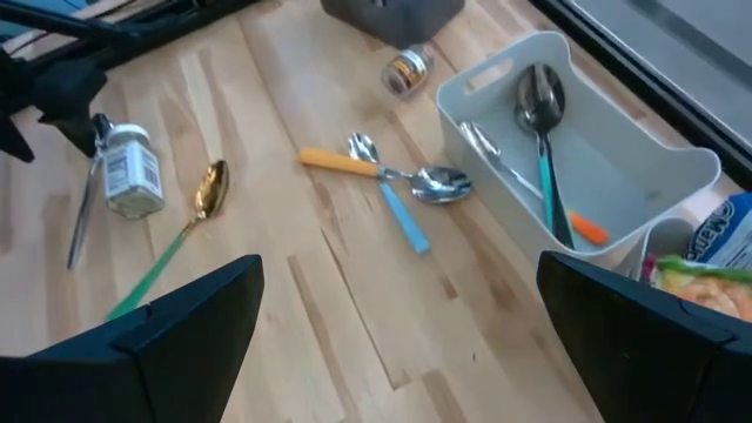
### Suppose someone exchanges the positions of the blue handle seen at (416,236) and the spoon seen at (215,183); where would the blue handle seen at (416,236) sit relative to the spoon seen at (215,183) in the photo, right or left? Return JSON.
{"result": "left"}

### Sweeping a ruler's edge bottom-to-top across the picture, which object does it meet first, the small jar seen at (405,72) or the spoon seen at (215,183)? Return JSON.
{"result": "the spoon"}

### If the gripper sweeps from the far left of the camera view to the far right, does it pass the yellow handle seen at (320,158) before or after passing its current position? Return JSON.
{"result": "before"}

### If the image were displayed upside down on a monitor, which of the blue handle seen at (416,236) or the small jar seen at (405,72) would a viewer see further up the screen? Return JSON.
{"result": "the blue handle"}

